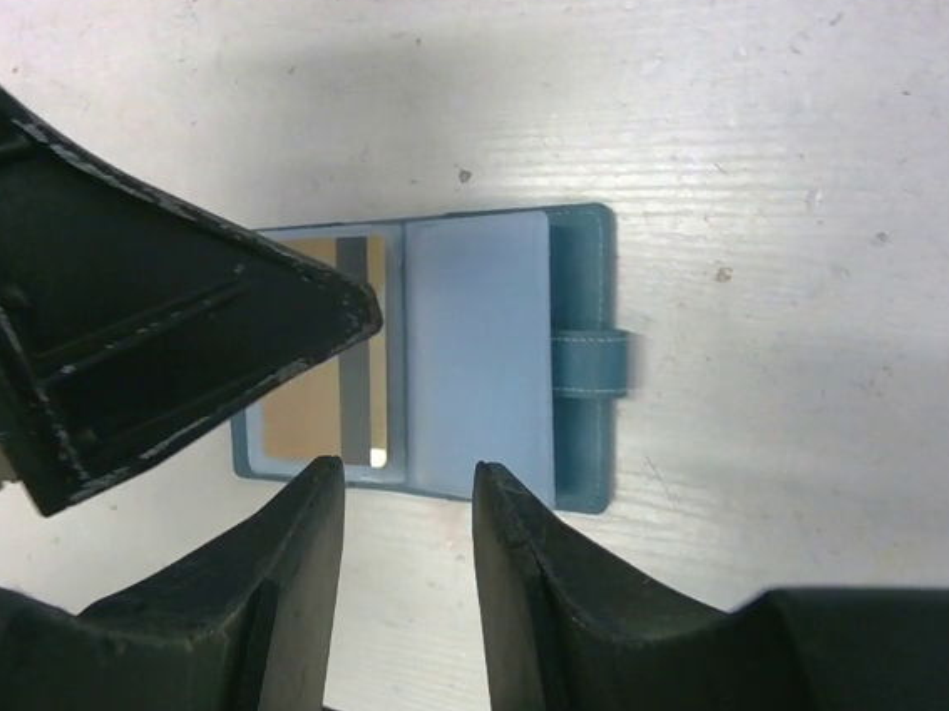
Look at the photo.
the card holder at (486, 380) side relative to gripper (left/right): Right.
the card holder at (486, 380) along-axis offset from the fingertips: 77 millimeters.
